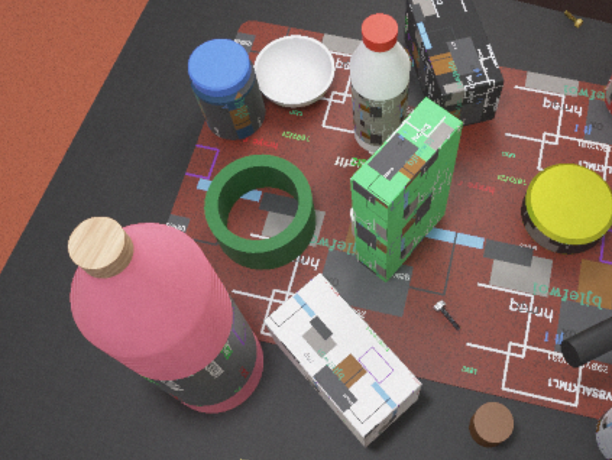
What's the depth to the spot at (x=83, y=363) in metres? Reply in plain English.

It's roughly 0.707 m from the lens.

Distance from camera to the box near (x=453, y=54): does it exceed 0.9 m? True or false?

false

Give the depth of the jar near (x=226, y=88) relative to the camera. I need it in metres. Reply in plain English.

About 0.692 m.

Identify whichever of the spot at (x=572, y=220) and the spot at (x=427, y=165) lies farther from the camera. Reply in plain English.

Looks like the spot at (x=572, y=220).

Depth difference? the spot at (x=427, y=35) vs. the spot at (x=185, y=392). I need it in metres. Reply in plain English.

Roughly 0.142 m.

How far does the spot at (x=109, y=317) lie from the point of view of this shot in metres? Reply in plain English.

About 0.441 m from the camera.

